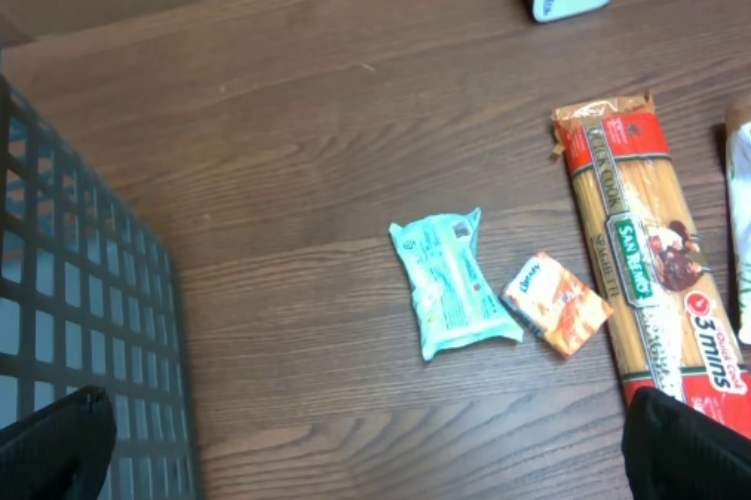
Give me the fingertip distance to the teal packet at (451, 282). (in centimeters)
32.1 centimeters
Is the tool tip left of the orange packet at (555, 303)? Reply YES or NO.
YES
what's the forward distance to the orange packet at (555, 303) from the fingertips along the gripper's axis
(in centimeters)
25.5 centimeters
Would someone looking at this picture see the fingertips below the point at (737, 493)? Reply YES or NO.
NO
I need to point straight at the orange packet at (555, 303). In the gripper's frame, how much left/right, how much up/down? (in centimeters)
right by 15.6 centimeters; down by 14.2 centimeters
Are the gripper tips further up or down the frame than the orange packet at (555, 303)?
down
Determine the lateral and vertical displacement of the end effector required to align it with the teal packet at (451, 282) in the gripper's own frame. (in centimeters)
right by 7.6 centimeters; down by 13.7 centimeters
